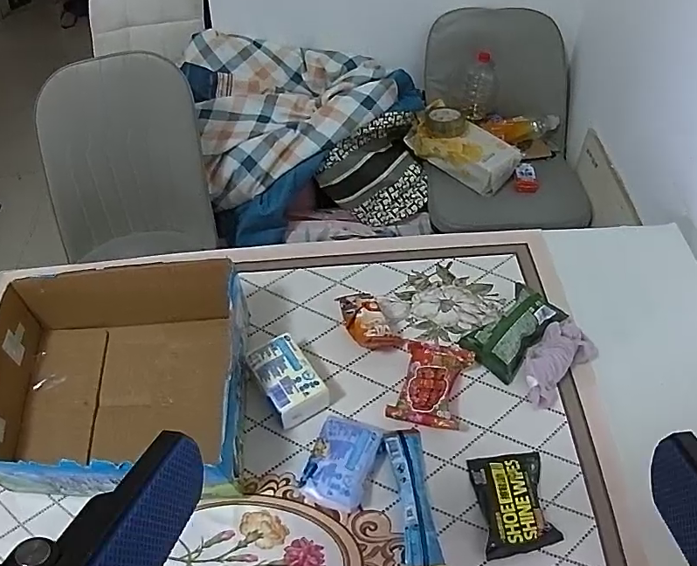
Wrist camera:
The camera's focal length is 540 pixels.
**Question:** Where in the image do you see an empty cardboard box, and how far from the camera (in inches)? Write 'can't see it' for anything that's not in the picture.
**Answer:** column 108, row 370, 25.8 inches

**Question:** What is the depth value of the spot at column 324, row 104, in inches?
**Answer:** 48.4 inches.

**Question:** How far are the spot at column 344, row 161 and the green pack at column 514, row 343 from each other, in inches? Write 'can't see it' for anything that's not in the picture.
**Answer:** 28.9 inches.

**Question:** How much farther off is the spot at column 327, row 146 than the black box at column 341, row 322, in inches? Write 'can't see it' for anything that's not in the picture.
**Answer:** can't see it

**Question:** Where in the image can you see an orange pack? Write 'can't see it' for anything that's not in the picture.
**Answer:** column 368, row 320

